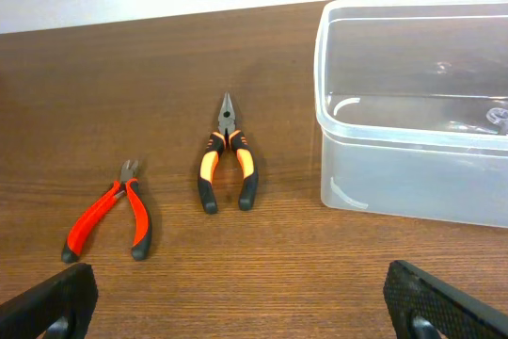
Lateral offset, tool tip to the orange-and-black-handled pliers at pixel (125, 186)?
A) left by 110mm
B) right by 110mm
A) left by 110mm
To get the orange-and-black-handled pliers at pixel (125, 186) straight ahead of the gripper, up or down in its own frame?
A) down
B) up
A) down
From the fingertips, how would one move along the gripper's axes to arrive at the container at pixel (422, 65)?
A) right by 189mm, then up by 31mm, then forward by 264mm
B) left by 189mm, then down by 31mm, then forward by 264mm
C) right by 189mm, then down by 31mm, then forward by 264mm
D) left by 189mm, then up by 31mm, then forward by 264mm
A) right by 189mm, then up by 31mm, then forward by 264mm
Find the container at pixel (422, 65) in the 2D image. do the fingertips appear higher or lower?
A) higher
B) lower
B) lower
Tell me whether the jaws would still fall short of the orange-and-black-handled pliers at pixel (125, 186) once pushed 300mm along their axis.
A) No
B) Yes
A) No
